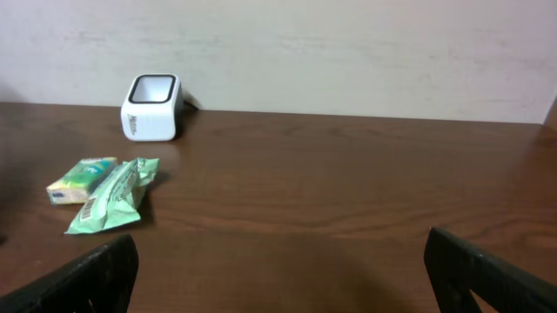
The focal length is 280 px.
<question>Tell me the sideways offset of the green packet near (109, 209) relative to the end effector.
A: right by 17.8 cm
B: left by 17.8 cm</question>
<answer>B</answer>
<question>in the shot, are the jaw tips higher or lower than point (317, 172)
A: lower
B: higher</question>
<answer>A</answer>
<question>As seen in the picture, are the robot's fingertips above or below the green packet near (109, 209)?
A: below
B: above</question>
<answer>A</answer>
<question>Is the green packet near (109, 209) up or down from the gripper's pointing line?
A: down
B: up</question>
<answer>A</answer>
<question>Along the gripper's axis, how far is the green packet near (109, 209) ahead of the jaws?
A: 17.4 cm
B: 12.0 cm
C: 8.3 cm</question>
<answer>A</answer>
